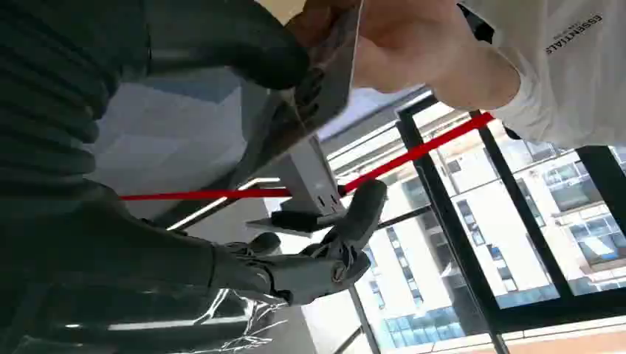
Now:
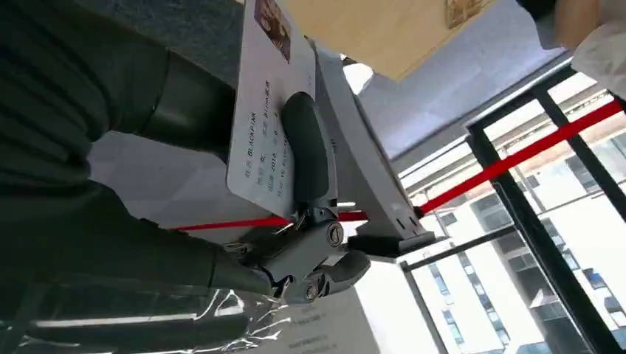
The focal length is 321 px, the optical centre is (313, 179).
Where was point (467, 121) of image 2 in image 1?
[398, 107]
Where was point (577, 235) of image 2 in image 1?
[482, 214]
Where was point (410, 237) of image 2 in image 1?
[329, 213]
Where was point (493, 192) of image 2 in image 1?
[417, 175]
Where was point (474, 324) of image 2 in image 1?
[395, 293]
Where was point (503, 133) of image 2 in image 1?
[429, 121]
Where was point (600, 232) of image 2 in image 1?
[499, 212]
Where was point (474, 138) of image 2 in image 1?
[403, 123]
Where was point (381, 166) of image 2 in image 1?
[310, 147]
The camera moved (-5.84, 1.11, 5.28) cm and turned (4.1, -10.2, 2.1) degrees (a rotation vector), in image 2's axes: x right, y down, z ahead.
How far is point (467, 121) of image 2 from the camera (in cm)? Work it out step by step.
Match in image 1: (398, 107)
Lens distortion: small
With the camera's turn undone = (398, 107) rotated by (-4.1, 10.2, -2.1) degrees = (459, 123)
Shift in x = 459 − 467 = -8 px, too small to triangulate
Depth by eye ≈ 349.6 cm
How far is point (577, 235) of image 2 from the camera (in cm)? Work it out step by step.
Match in image 1: (482, 214)
Lens distortion: small
With the camera's turn undone = (482, 214) rotated by (-4.1, 10.2, -2.1) degrees = (568, 235)
Shift in x = 568 − 577 = -9 px, too small to triangulate
Depth by eye ≈ 298.3 cm
